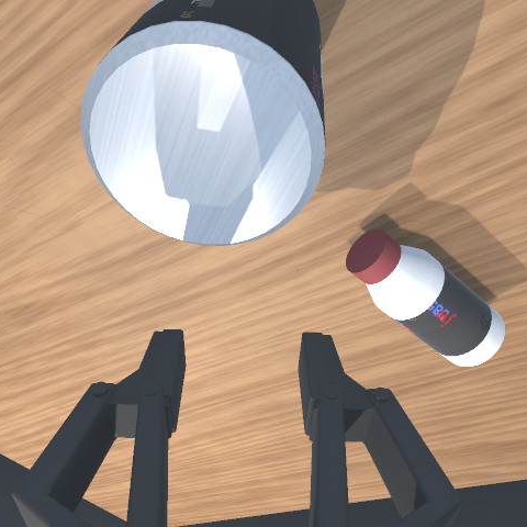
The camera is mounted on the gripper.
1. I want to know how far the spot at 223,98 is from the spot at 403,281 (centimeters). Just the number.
17.4
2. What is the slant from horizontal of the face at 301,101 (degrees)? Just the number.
44
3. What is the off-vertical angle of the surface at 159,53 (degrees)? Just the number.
89
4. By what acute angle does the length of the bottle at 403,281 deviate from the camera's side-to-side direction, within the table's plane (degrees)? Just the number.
41
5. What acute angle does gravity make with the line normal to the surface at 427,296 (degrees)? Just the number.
31
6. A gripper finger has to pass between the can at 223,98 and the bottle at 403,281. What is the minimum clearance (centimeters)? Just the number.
8.9
